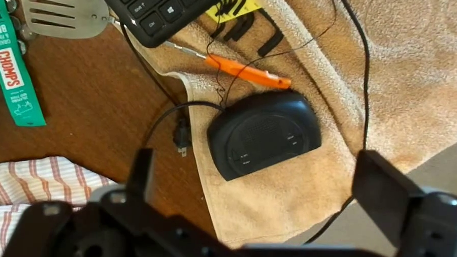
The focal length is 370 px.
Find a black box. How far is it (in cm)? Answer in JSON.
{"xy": [265, 135], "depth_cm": 44.7}
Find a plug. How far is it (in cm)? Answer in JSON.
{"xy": [183, 135], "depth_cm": 47.2}
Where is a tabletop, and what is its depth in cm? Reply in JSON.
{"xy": [93, 111], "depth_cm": 46.8}
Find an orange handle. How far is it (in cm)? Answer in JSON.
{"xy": [250, 71], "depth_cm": 42.8}
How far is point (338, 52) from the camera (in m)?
0.455
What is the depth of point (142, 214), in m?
0.106
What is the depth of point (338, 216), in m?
0.597
